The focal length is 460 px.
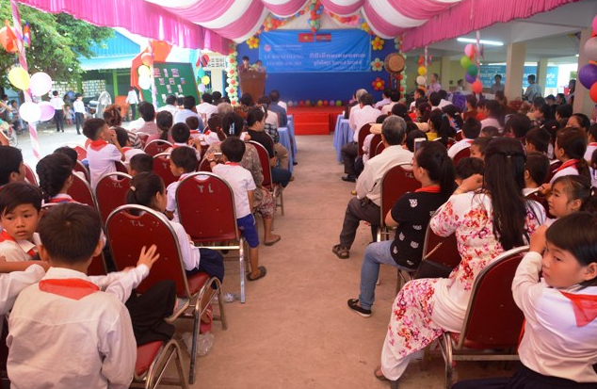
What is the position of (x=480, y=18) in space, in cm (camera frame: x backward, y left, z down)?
(-636, -250, -241)

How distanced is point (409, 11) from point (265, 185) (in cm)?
567

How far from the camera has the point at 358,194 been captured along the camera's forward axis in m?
3.48

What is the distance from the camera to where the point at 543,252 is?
1494 millimetres

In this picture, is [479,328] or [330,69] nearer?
[479,328]

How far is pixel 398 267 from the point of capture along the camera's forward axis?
2.52 m

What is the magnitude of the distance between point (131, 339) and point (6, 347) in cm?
53

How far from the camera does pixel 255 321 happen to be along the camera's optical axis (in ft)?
9.13

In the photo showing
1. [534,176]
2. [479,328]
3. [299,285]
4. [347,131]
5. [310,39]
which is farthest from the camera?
[310,39]

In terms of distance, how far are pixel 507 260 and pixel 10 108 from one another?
519 inches

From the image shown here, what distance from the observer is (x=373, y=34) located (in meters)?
13.6

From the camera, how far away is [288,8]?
10.5 meters

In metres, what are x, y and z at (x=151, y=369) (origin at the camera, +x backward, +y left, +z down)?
(-1.68, 0.53, 0.63)

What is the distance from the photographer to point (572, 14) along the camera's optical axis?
21.6 feet

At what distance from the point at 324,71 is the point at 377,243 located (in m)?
12.1

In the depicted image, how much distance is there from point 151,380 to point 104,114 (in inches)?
158

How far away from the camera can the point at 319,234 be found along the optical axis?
4.28m

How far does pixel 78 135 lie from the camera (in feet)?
44.5

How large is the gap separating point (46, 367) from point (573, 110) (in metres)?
7.67

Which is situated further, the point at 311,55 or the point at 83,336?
the point at 311,55

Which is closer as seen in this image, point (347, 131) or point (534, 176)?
point (534, 176)

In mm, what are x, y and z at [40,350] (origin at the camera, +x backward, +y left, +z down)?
(-1335, 740, 449)

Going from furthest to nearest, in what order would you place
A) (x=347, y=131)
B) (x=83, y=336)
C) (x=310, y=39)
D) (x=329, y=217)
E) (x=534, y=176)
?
(x=310, y=39) > (x=347, y=131) > (x=329, y=217) > (x=534, y=176) > (x=83, y=336)
